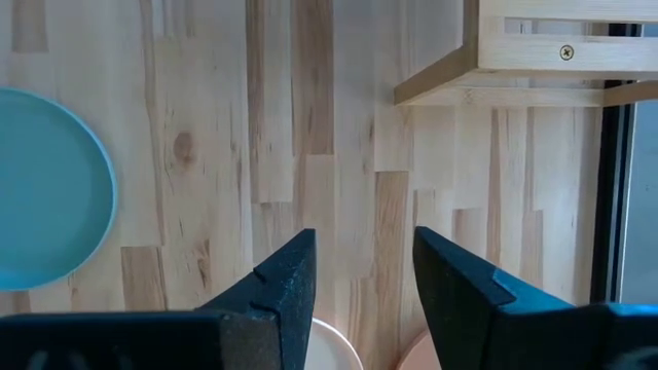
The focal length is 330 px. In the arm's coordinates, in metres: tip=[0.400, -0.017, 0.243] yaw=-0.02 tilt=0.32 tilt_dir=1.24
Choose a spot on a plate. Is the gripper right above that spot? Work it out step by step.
Plate: pixel (58, 179)
Spot straight below the gripper: (321, 189)
Offset right in the picture ≈ -0.259 m
Offset up in the picture ≈ 0.012 m
Picture right, in the arm's axes = (cos(yaw), sin(yaw)) = (cos(-0.02), sin(-0.02)) = (1.000, -0.020)
Picture up, in the arm's axes = (-sin(yaw), cos(yaw)) = (0.020, 1.000)
Move = offset right × picture right + offset up × picture up = -0.259 × (1.000, -0.020) + 0.012 × (0.020, 1.000) = (-0.259, 0.017) m
New position = tip + move = (0.400, -0.017) + (-0.259, 0.017) = (0.141, 0.000) m
Length of the move = √((-0.259)² + 0.017²) = 0.260 m
Lined up (within 0.02 m)? 0.260 ≥ 0.02, so no
